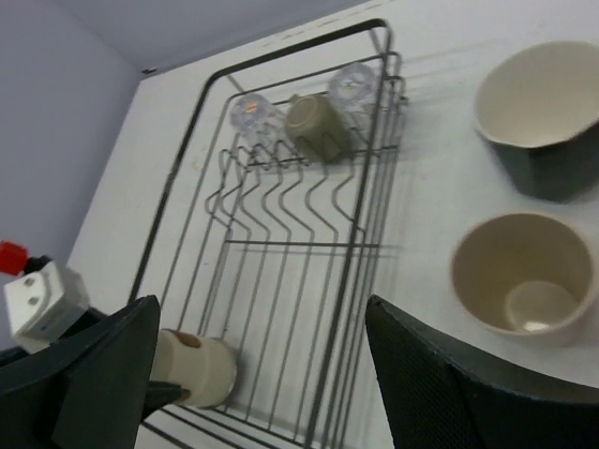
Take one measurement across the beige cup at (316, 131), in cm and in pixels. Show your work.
Actual size ≈ 8.4 cm
Endpoints: (293, 97), (336, 160)
Size in the image = √((336 − 293)² + (160 − 97)²) = 76 px
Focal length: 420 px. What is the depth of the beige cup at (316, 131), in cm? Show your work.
Depth = focal length × actual size ÷ size in the image = 420 × 8.4 ÷ 76 = 46.4 cm
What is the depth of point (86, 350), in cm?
9.0
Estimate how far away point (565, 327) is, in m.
0.226
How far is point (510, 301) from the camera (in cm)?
33.2
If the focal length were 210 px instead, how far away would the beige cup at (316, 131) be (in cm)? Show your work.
Depth = focal length × actual size ÷ size in the image = 210 × 8.4 ÷ 76 = 23.2 cm
